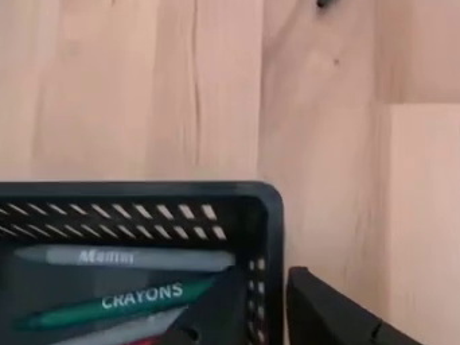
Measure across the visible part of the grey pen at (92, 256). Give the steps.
True span ≈ 8.8 cm
Endpoints: (16, 253), (233, 262)
Span in pixels = √((233 − 16)² + (262 − 253)²) = 217 px
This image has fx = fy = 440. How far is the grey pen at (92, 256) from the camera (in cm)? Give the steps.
Depth = focal length × true span / span in pixels = 440 × 8.8 / 217 = 17.8 cm
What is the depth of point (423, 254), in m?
0.163
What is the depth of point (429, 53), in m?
0.174
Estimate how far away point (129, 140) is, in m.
0.183
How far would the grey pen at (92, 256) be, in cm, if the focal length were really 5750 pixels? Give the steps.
Depth = focal length × true span / span in pixels = 5750 × 8.8 / 217 = 233.2 cm
